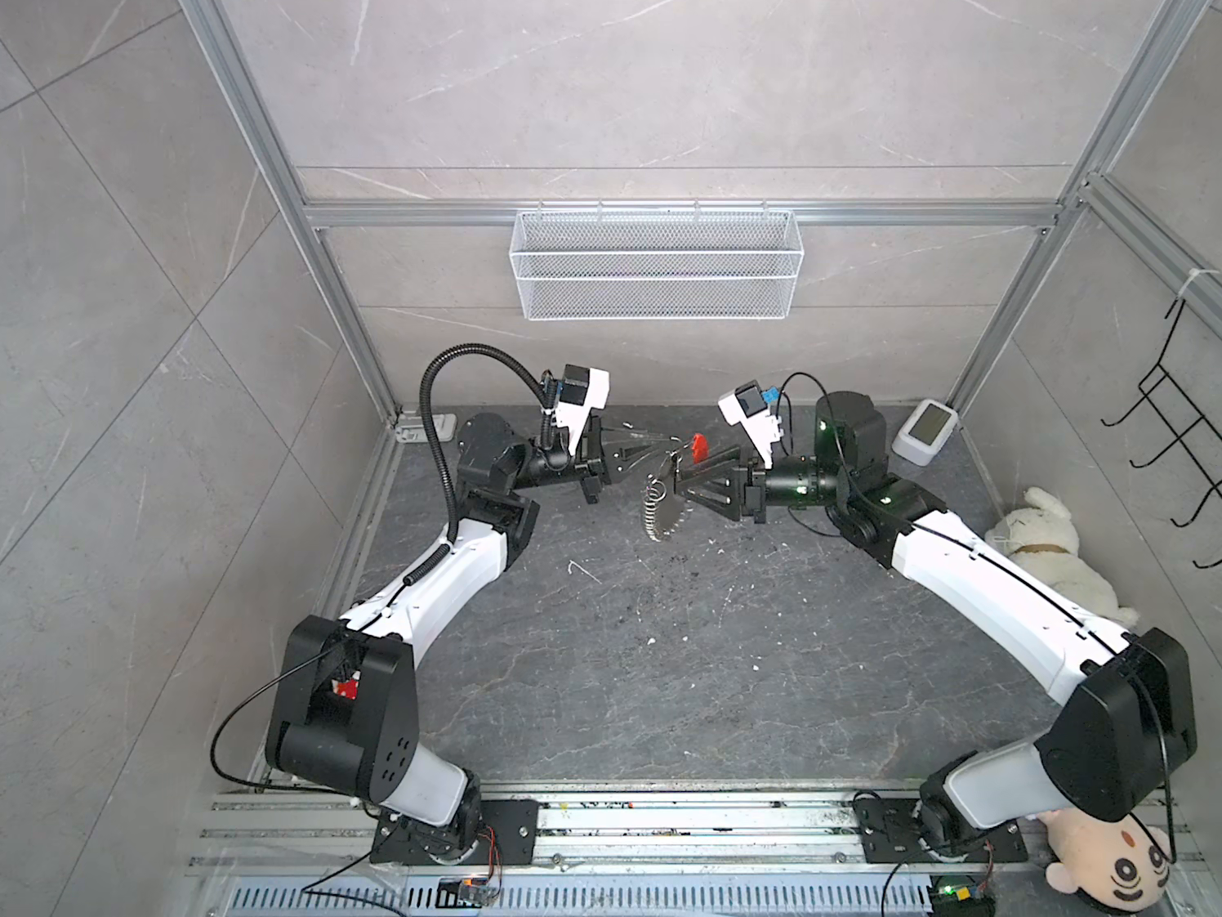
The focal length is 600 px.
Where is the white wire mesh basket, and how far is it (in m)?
(561, 271), 0.963 m
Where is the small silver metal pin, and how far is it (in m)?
(572, 562), 1.002 m
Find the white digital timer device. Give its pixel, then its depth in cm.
(920, 440), 112.7 cm
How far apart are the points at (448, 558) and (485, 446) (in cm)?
11.3
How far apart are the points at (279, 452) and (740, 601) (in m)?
0.76
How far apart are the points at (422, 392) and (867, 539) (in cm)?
44.6
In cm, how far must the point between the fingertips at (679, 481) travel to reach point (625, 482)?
6.6
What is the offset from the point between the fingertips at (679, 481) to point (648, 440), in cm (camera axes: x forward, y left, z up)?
-4.7, 3.7, 4.7
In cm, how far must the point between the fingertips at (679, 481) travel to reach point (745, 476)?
9.2
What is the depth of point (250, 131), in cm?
82.7
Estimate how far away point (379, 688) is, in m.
0.43
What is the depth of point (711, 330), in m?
1.14
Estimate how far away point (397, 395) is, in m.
1.25
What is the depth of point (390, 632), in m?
0.47
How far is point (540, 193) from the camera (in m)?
0.93
